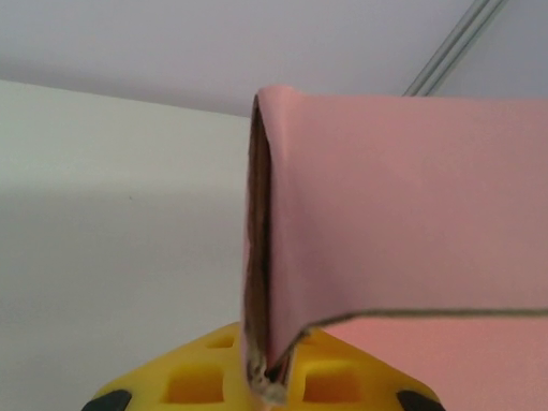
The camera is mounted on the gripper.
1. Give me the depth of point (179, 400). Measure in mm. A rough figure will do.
71
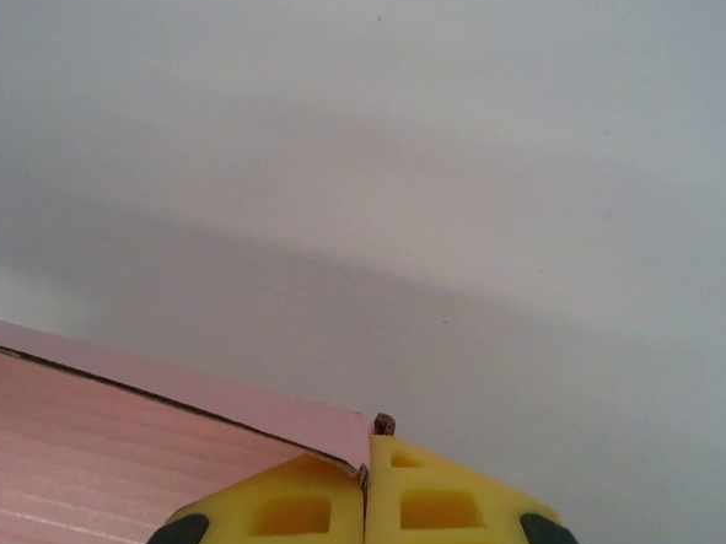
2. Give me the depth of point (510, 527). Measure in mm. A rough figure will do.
61
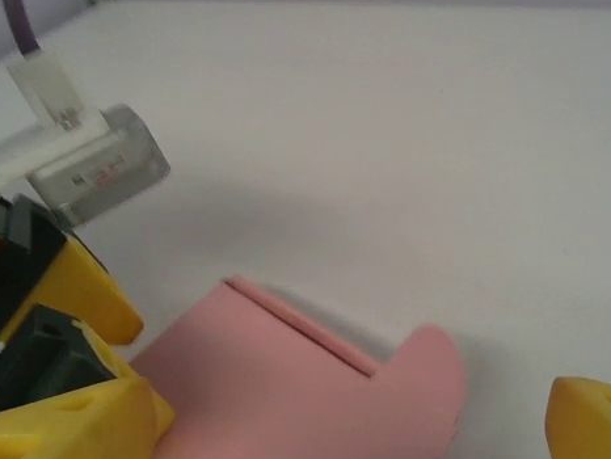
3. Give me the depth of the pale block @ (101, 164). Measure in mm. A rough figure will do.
189
